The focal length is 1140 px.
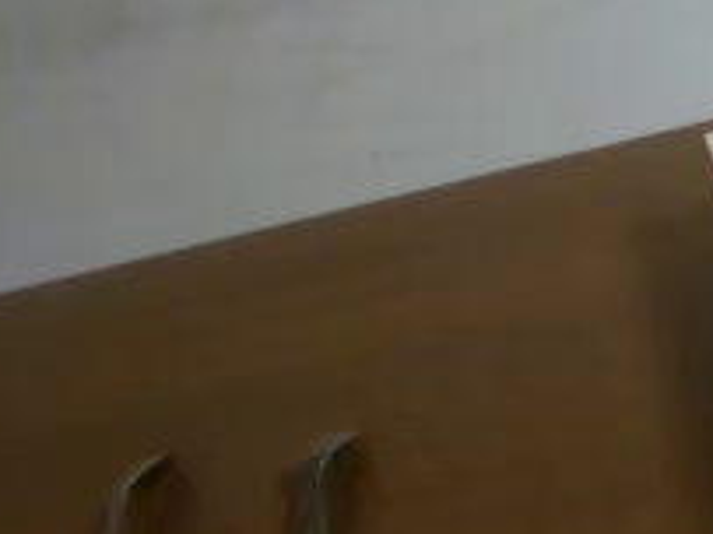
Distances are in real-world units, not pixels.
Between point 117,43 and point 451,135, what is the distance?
0.166 m

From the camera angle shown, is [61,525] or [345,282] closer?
[61,525]

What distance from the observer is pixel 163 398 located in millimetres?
514

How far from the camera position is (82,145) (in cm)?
62.1

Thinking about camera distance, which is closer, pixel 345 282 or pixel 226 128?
pixel 345 282

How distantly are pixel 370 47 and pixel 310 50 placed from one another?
0.029m

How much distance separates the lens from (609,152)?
601 millimetres

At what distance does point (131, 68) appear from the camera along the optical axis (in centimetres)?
60.2

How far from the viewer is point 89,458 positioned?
1.613 ft

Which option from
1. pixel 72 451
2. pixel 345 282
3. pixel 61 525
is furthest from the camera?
pixel 345 282

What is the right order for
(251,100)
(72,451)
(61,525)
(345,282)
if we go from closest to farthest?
1. (61,525)
2. (72,451)
3. (345,282)
4. (251,100)

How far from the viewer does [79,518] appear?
456 millimetres

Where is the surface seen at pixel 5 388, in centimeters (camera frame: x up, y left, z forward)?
(-5.7, 15.5, 56.9)

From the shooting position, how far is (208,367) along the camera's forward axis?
0.526 m

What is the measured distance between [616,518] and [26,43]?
386 mm

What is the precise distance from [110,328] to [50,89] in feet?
0.396

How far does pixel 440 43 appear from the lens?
0.589 meters

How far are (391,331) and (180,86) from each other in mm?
184

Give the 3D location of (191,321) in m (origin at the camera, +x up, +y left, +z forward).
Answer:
(-0.027, 0.074, 0.570)

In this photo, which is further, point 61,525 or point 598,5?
point 598,5

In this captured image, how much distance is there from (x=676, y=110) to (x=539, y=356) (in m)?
0.213

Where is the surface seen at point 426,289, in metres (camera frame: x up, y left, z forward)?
(-0.011, -0.033, 0.528)

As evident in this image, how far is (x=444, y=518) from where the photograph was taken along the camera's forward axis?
1.261 ft
